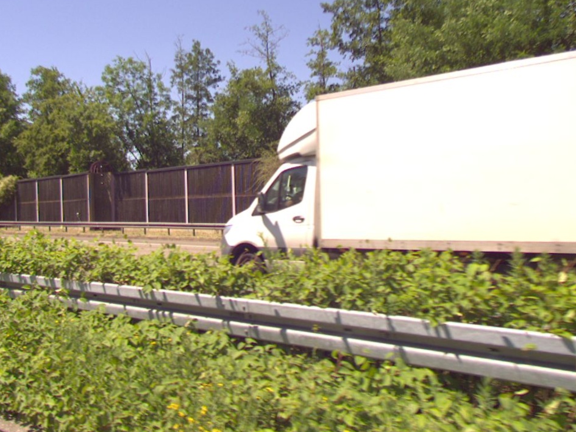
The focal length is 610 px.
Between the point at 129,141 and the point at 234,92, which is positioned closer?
the point at 234,92

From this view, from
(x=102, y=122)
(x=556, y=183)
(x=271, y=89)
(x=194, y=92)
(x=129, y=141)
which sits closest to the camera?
(x=556, y=183)

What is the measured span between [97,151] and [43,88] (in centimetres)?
1237

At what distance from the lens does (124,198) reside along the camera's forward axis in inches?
1518

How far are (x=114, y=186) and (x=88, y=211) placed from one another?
7.78 ft

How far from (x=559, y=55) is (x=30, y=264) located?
6.71 m

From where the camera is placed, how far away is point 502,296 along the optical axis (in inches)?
155

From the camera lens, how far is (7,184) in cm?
4601

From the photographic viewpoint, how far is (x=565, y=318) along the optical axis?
3.48m

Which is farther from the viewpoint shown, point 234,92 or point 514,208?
point 234,92

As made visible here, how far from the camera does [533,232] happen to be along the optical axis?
7.74 meters

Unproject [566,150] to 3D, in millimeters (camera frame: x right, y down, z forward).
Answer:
(3261, -763, 7474)

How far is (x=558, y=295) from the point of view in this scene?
12.2 ft

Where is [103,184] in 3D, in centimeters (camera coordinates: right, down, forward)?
(-1230, -204, 3929)

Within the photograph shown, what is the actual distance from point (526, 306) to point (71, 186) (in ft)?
130

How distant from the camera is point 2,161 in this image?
171 feet

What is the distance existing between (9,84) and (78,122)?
26.2 meters

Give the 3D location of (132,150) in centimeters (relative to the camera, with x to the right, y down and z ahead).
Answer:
(-1048, -430, 3990)

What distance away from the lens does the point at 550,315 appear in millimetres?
3731

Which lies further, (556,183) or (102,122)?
(102,122)

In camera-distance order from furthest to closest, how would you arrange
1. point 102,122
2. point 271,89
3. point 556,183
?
point 102,122 > point 271,89 > point 556,183

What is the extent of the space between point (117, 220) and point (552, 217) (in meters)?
34.7

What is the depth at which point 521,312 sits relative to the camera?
13.2ft
